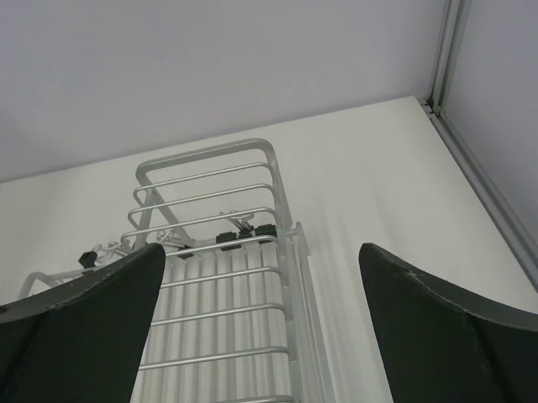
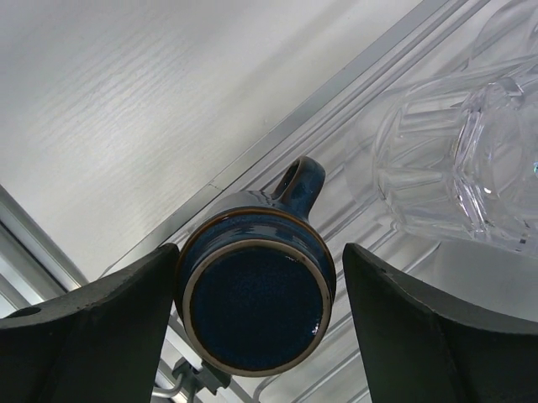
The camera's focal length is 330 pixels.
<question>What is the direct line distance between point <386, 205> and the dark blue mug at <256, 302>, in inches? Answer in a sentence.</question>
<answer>Between point <386, 205> and the dark blue mug at <256, 302>, the distance is 3.3 inches.</answer>
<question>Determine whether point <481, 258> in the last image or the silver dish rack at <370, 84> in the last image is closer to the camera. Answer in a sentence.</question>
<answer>Comparing point <481, 258> in the last image with the silver dish rack at <370, 84> in the last image, the nearer to the camera is point <481, 258> in the last image.</answer>
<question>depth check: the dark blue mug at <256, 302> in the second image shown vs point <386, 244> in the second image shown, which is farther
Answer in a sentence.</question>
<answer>Comparing the dark blue mug at <256, 302> in the second image shown with point <386, 244> in the second image shown, the object at greater depth is point <386, 244> in the second image shown.</answer>
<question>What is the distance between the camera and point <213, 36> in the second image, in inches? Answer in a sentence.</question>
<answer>In camera coordinates, point <213, 36> in the second image has a depth of 8.5 inches.</answer>
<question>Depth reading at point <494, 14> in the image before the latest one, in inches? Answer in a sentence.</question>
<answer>The camera sees point <494, 14> in the image before the latest one at a depth of 19.3 inches.</answer>
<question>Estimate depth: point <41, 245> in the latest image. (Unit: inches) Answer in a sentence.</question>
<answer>The photo places point <41, 245> in the latest image at a depth of 8.9 inches.</answer>
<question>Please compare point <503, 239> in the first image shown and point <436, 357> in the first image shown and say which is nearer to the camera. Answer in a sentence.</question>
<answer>The nearer to the camera, of point <503, 239> in the first image shown and point <436, 357> in the first image shown, is point <436, 357> in the first image shown.</answer>
